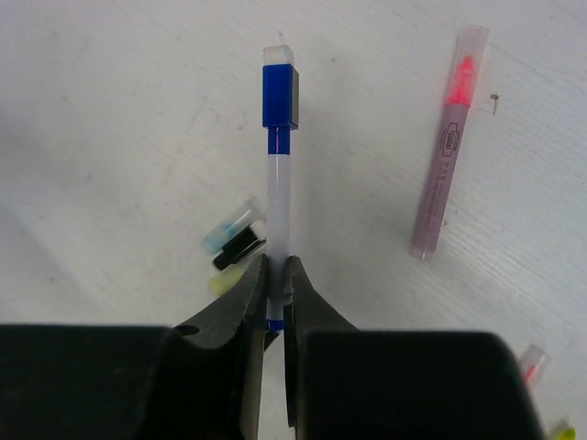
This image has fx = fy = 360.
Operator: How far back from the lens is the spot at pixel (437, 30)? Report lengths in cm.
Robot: 19.0 centimetres
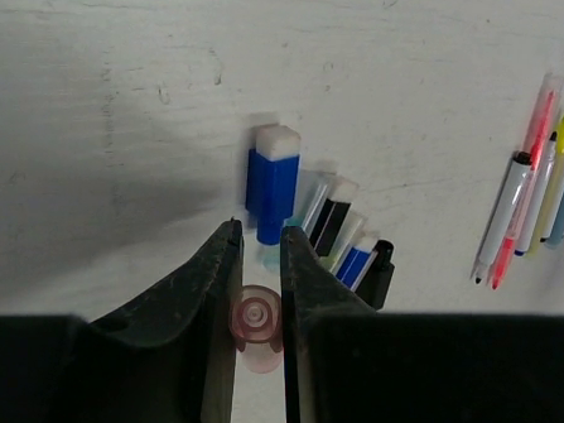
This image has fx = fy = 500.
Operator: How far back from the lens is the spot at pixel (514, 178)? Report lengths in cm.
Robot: 27.7 centimetres
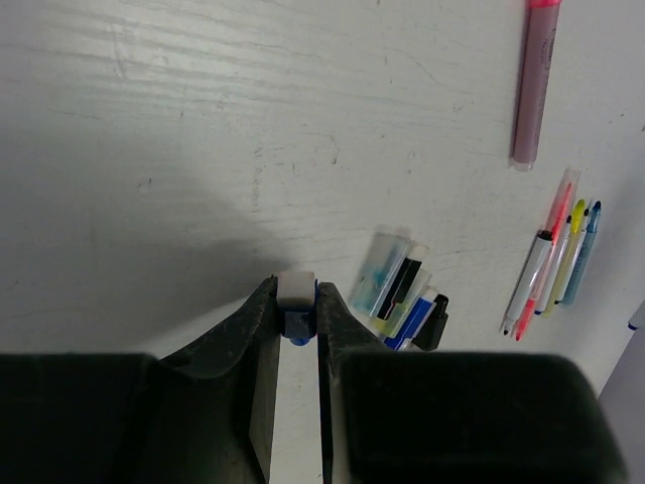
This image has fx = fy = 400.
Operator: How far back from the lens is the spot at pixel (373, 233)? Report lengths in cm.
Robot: 17.8 centimetres
